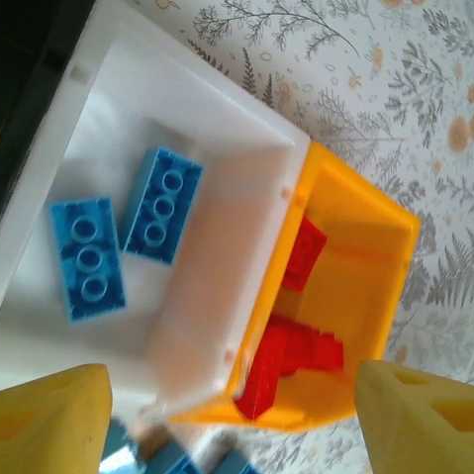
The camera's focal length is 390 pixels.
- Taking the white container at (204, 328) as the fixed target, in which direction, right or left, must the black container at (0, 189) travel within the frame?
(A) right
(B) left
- A
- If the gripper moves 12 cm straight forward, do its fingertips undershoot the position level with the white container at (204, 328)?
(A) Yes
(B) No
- B
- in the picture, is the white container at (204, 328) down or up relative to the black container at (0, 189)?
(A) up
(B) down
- B
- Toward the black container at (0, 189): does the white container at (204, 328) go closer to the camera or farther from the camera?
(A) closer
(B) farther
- A
